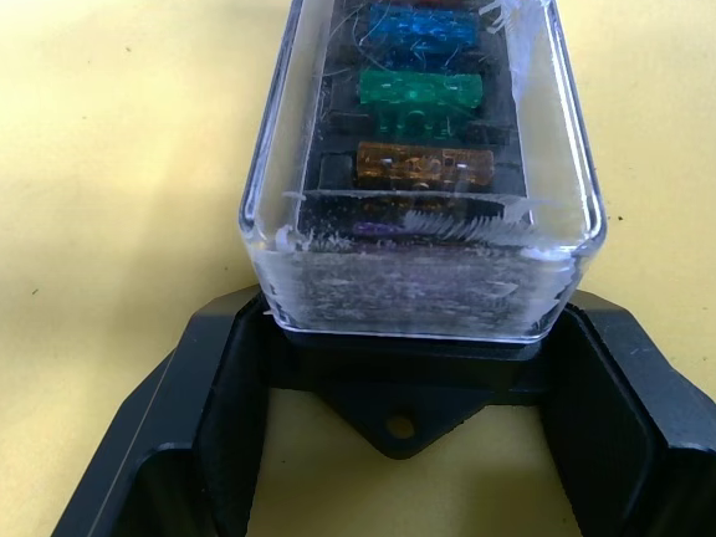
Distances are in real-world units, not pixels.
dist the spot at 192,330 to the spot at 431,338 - 3.4 centimeters
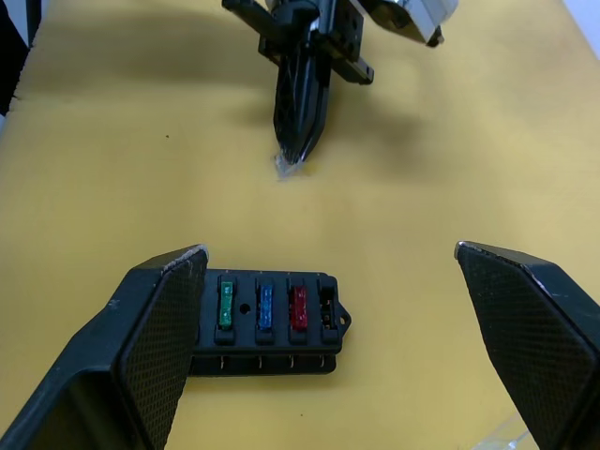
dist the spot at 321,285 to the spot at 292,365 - 4.0 centimeters
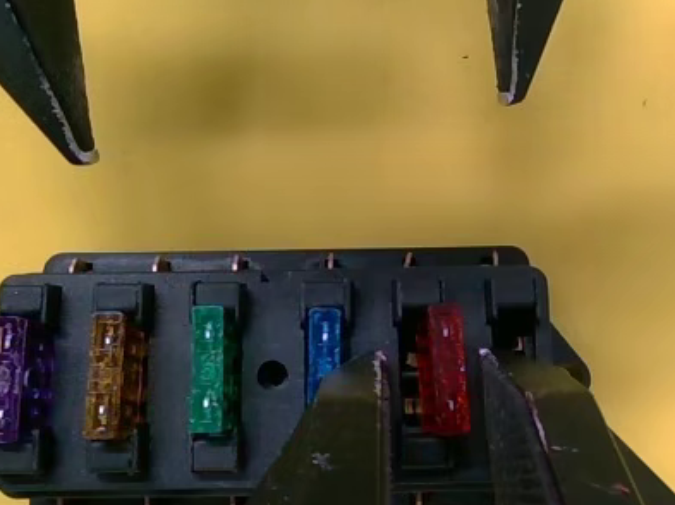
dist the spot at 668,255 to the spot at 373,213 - 6.1 centimeters
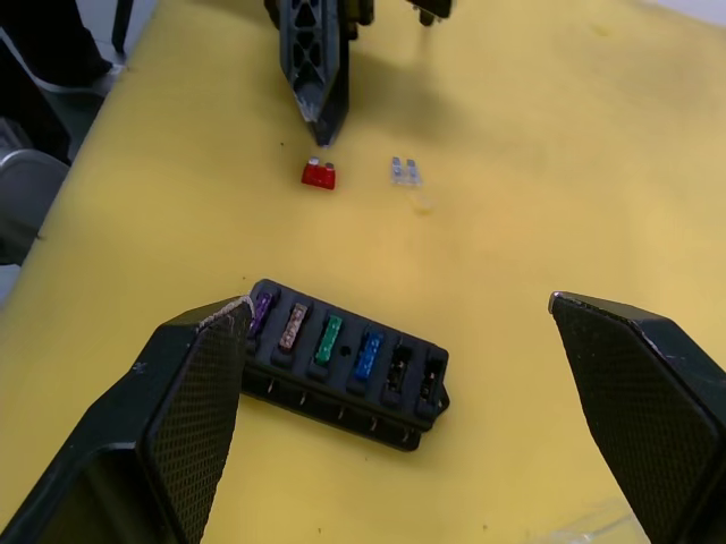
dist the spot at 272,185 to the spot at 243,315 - 14.6 centimeters
